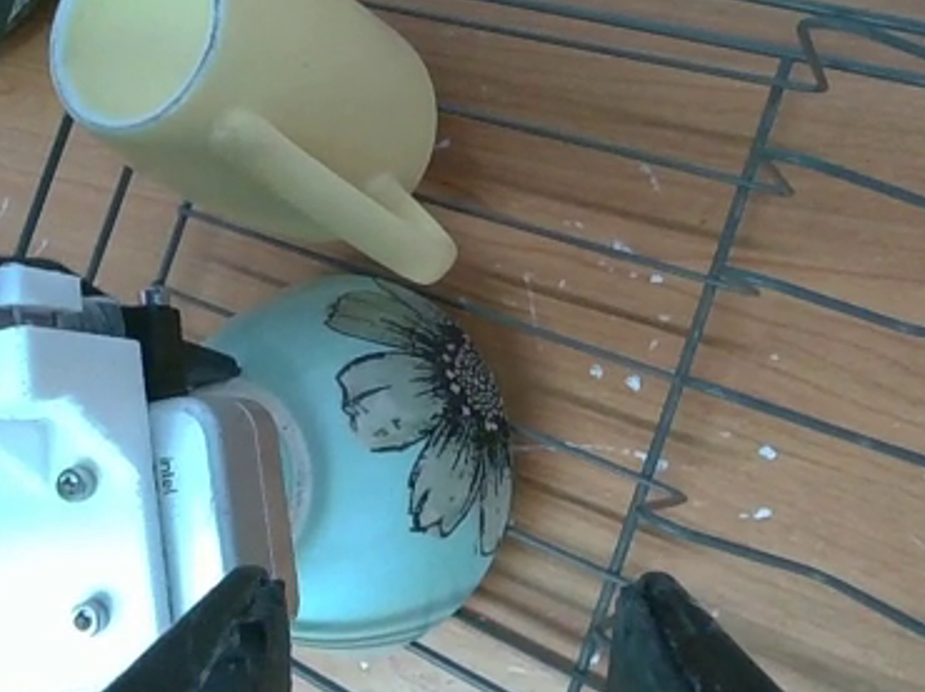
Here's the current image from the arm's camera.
Turning the image 90 degrees counterclockwise, in which half would the yellow mug land, bottom or top?
Answer:
Bottom
A puck slides from the yellow mug horizontally toward the right border of the image. Will it go over the image's central vertical line?
Answer:
Yes
